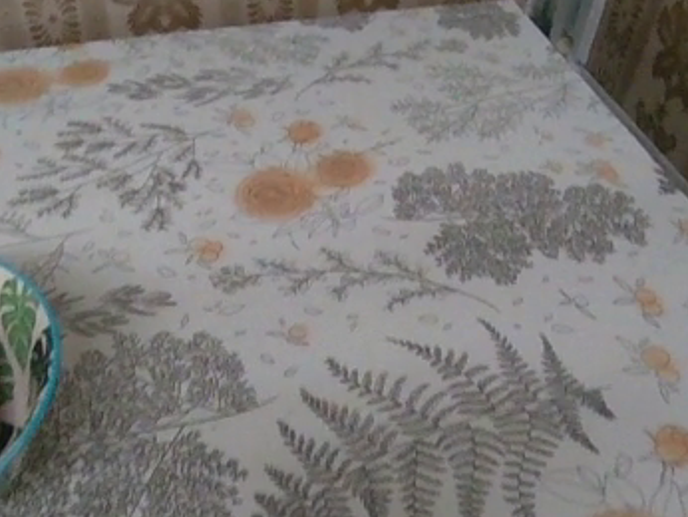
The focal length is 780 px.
Comparing how far the surface at (128, 235) and the surface at (34, 80) are from the camera, the farther is the surface at (34, 80).
The surface at (293, 436) sits 299 millimeters from the camera.
Looking through the camera, the surface at (263, 205) is about 396 millimeters away.
From the camera's viewpoint, the farther of the surface at (462, 516) and the surface at (557, 185) is the surface at (557, 185).
Taking depth into account, the surface at (128, 235) and the surface at (293, 436) are 139 millimeters apart.
The z-distance from the camera to the surface at (26, 82) is 463 millimeters.
From the surface at (462, 516) to the surface at (557, 185) it is 206 millimeters.
